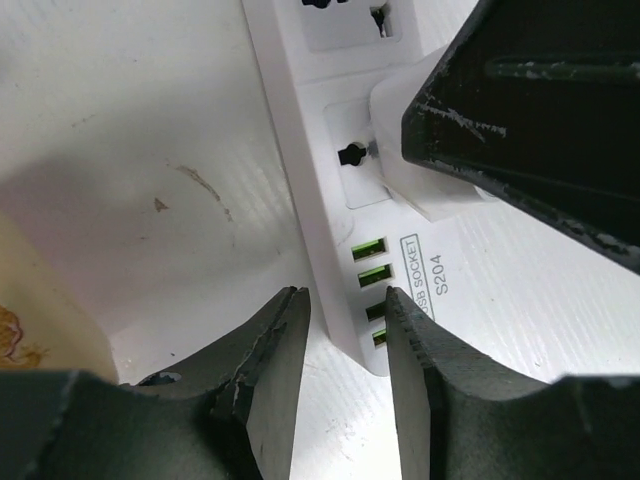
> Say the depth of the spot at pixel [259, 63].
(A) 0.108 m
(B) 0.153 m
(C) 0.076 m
(B) 0.153 m
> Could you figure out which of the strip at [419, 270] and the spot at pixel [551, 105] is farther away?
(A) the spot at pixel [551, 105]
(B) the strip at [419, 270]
(B) the strip at [419, 270]
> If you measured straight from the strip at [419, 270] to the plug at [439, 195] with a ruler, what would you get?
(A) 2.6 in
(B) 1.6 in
(B) 1.6 in
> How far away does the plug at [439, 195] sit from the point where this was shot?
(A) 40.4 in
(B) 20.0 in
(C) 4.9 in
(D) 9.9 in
(C) 4.9 in
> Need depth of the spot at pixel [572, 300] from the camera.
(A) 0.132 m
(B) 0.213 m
(B) 0.213 m
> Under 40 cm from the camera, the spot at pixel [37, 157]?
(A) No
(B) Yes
(B) Yes
